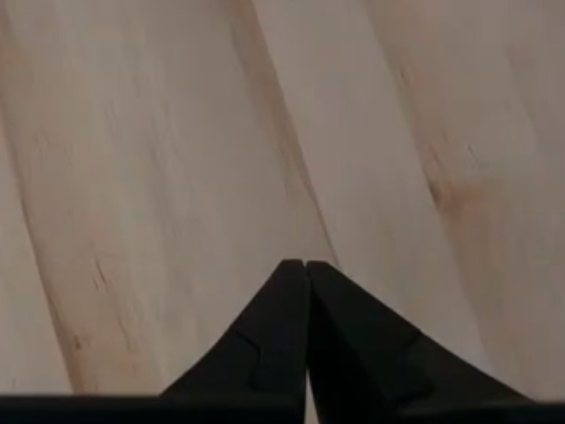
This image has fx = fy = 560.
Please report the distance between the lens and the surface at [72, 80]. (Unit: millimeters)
268 mm
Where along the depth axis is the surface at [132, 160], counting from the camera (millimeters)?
261 mm
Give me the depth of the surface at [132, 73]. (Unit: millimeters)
263 mm
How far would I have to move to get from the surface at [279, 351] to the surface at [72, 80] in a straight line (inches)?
9.3 in
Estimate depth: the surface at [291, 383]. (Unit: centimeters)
6.2 cm
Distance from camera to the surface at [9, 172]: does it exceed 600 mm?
no
